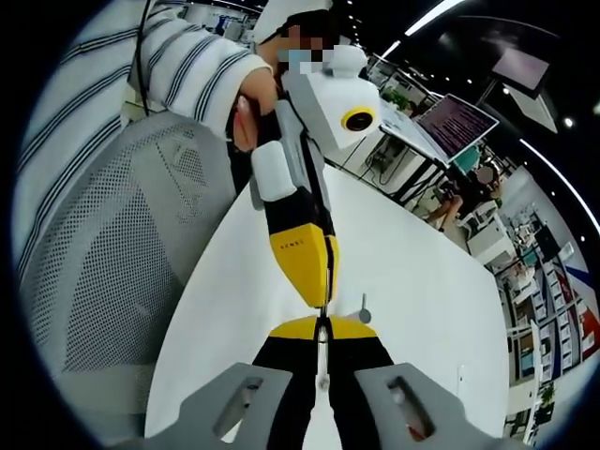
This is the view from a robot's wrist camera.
Given the spot at (199,183) and the thin cotter pin at (324,307), return the one farther from the camera. Answer in a sentence. The spot at (199,183) is further away.
Less than 0.2 meters from the camera: is that where the spot at (336,110) is? Reply YES or NO. YES
Estimate the distance that separates the thin cotter pin at (324,307) and the spot at (354,234). No need to be exact. Answer in a sentence. That's roughly 0.29 meters.
Could you estimate how far the spot at (354,234) is from the camera? No need to be exact. Answer in a sentence. That's 0.39 meters.
